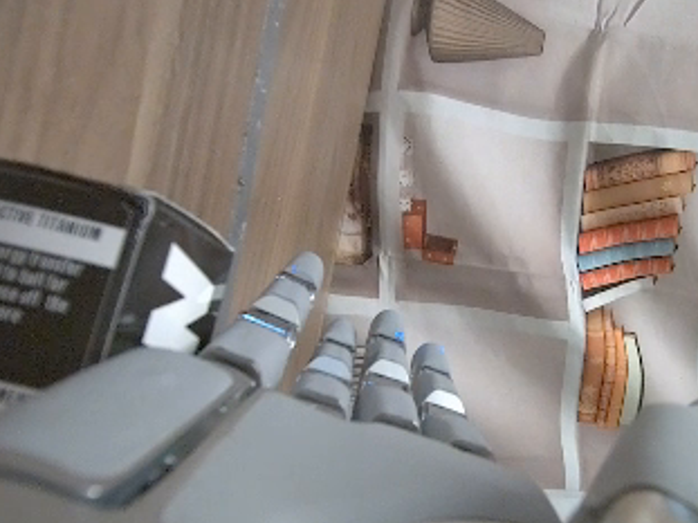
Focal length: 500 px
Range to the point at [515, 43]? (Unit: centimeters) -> 49.9 centimeters
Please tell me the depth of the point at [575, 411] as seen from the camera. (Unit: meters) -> 0.495 meters
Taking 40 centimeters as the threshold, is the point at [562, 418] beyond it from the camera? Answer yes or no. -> Yes
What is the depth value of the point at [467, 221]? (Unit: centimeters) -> 49.8 centimeters
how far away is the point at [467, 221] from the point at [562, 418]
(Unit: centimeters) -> 22.3 centimeters
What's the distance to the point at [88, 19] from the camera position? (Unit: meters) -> 0.148 meters
